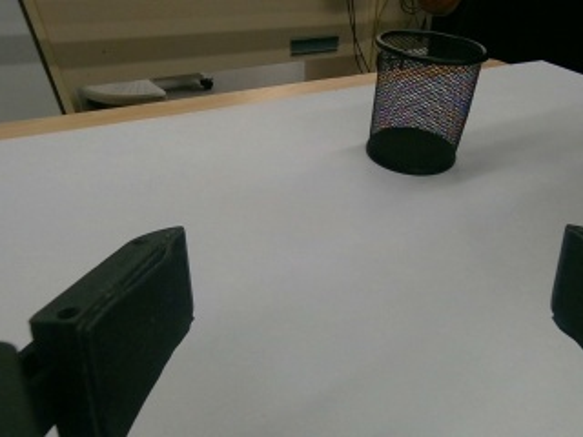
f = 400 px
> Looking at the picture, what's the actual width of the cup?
To grasp the cup, the gripper must open about 78 millimeters.
